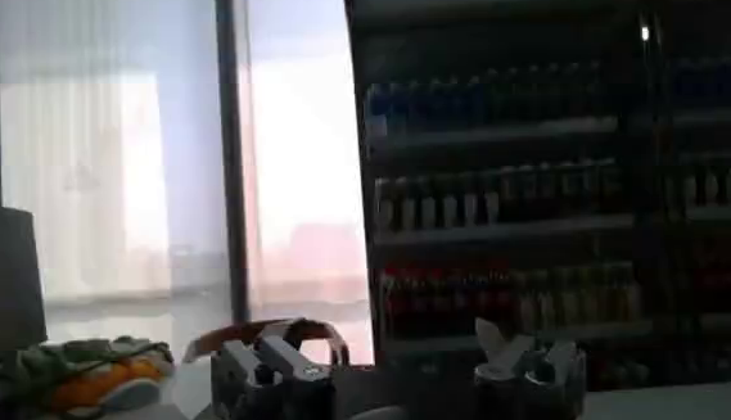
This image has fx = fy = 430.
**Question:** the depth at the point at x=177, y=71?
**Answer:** 7.1 ft

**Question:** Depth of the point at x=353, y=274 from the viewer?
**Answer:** 6.6 ft

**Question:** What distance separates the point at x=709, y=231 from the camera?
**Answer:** 5.0 ft

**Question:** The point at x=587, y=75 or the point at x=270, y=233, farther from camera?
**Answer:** the point at x=270, y=233

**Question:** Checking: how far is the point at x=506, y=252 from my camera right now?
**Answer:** 5.7 ft

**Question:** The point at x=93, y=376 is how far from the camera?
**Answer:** 2.7 ft

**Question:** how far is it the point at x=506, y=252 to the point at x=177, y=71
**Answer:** 5.9 ft

